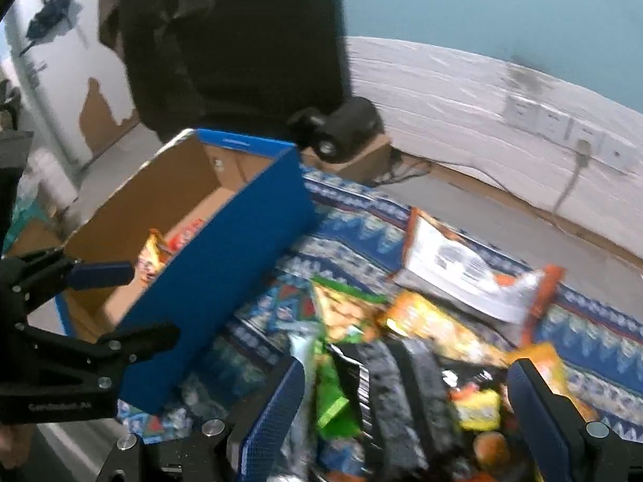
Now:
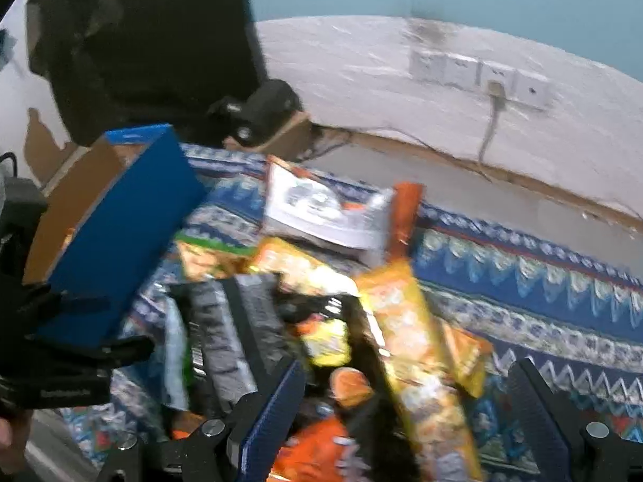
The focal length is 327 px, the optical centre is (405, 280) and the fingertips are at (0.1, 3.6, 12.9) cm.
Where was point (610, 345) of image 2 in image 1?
out of view
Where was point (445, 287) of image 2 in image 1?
[563, 359]
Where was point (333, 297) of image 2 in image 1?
[484, 367]
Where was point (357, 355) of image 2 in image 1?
[504, 422]
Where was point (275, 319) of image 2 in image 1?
[441, 388]
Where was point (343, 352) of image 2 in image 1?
[493, 419]
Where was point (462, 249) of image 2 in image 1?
[579, 326]
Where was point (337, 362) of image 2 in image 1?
[485, 427]
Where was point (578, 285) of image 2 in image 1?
out of view
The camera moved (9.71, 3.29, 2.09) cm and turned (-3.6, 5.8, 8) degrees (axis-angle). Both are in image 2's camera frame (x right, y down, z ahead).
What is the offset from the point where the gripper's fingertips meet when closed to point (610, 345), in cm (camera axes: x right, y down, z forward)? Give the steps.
In image 1: out of view, so can't triangulate
Depth by eye: about 25.1 cm
Right of the camera: about 18.6 cm
Down from the camera: about 6.0 cm
From the fingertips = (right, down, depth) - fingertips = (18.6, 6.0, 25.1) - (0.1, 3.6, 12.9) = (18.5, 2.4, 12.2) cm
Is that point where the fingertips would close? no
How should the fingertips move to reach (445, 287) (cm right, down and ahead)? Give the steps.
In image 1: (563, 359)
Lens distortion: too large to triangulate
Depth by eye: about 28.5 cm
Right of the camera = (x - centre x) * depth / focal length = (445 - 405) * 28.5 / 327 = 3.5 cm
Down from the camera = (y - centre y) * depth / focal length = (287 - 280) * 28.5 / 327 = 0.6 cm
From the fingertips = (right, down, depth) - fingertips = (3.5, 0.6, 28.5) - (0.1, 3.6, 12.9) = (3.4, -3.0, 15.6) cm
Is that point where the fingertips would close? no
